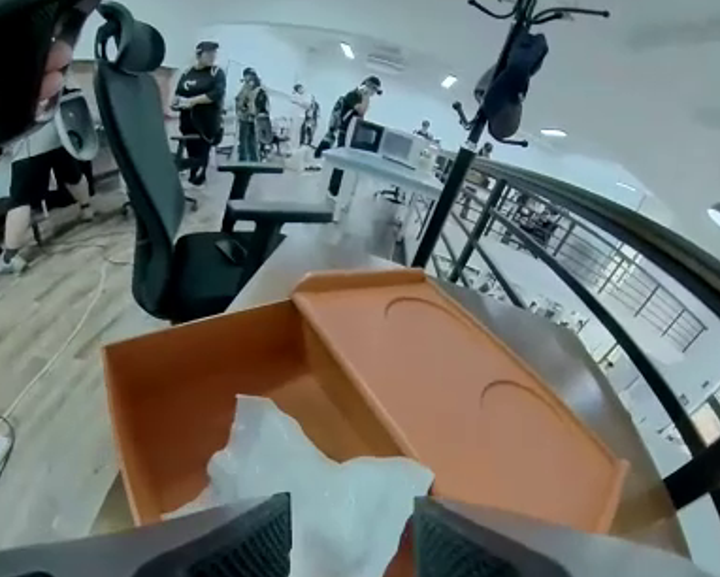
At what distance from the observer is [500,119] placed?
2.369 ft

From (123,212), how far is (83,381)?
2.005 m

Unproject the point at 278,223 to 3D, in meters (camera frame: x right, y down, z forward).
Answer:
(-0.184, -0.152, 0.648)

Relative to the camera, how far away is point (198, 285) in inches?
29.91

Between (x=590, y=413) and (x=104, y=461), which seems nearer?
(x=590, y=413)

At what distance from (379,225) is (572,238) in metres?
4.272

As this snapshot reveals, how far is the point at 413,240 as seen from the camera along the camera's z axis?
3.243 metres

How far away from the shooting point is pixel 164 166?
732 millimetres

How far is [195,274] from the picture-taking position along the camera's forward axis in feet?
2.632

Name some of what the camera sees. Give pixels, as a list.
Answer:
- flat orange panel (479,398)
- orange box (166,391)

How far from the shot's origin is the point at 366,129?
2.502m

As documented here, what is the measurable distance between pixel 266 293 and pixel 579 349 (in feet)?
1.863

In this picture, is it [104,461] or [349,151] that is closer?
[104,461]

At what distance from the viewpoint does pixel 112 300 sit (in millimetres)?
1275

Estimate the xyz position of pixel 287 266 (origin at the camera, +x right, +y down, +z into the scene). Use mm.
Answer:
(-102, -33, 405)

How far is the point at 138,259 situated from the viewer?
69.7 centimetres

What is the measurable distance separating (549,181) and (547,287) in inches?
206.44

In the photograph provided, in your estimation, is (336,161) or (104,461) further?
(336,161)
